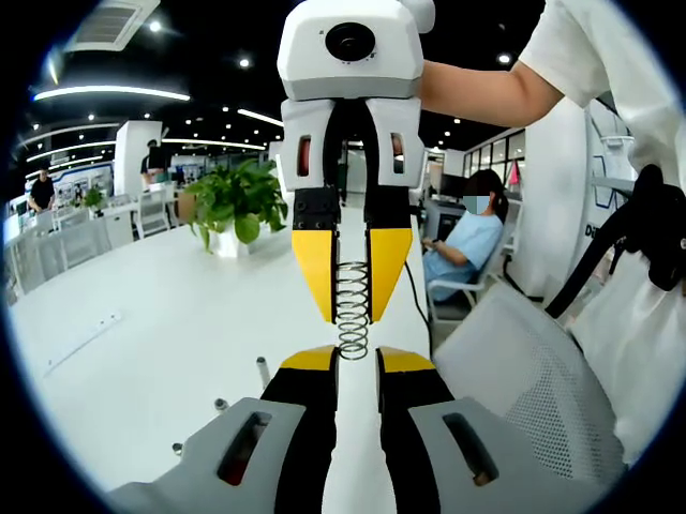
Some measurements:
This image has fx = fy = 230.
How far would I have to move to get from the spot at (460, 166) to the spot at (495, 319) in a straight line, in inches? 259.0 inches
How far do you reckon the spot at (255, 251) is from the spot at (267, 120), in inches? 228.1 inches
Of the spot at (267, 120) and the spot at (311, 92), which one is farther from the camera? The spot at (267, 120)
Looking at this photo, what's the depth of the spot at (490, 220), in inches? 39.4 inches
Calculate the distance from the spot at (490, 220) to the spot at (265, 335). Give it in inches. 44.3 inches
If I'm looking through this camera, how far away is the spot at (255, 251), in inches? 28.0 inches
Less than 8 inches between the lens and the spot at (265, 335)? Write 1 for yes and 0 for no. 0
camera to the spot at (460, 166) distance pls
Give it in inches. 219.4 inches
